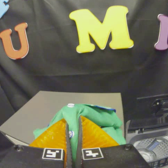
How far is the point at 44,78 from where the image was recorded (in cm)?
85.2

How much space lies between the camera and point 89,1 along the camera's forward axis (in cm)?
50.6

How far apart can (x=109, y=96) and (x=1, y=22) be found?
104.3 cm

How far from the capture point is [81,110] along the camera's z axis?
158 mm

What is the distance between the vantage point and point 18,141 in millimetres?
268

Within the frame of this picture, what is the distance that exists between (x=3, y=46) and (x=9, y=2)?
47.3 centimetres

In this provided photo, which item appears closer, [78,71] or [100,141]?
[100,141]

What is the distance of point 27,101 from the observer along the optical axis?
1.011m

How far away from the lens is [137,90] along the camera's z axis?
85.1cm

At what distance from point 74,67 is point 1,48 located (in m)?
0.687

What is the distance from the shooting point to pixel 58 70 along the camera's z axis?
79.7cm

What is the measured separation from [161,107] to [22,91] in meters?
1.075

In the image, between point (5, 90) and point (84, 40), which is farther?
point (5, 90)

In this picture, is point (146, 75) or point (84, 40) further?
point (146, 75)

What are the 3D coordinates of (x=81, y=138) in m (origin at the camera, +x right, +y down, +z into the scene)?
(-0.002, 0.061, 0.098)

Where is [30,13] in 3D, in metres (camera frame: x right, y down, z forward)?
(-0.381, -0.578, 0.578)

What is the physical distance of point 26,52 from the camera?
29.21 inches

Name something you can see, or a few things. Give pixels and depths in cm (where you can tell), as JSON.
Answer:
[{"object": "grey table", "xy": [44, 110], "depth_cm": 39.7}, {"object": "green garment", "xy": [100, 117]}, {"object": "small top-loading washing machine", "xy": [159, 147]}, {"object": "black cloth wall", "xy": [58, 68], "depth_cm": 78.8}]
